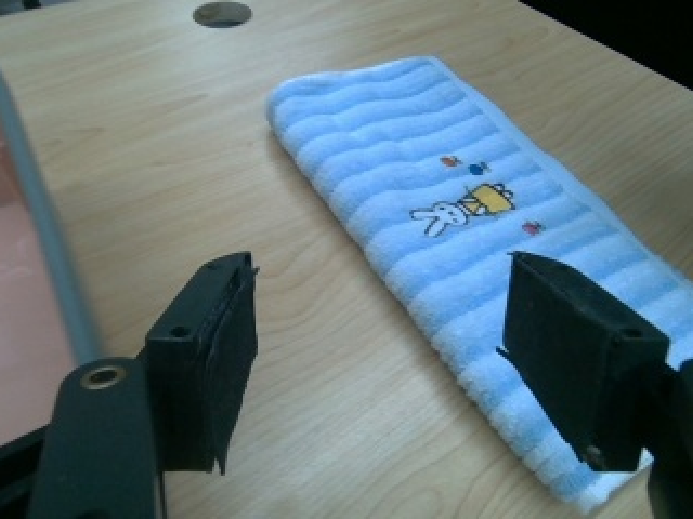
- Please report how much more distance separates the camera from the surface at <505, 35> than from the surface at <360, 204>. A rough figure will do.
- roughly 16 centimeters
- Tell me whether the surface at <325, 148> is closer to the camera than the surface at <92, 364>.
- nope
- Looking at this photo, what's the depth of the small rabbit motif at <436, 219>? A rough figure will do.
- roughly 23 centimeters
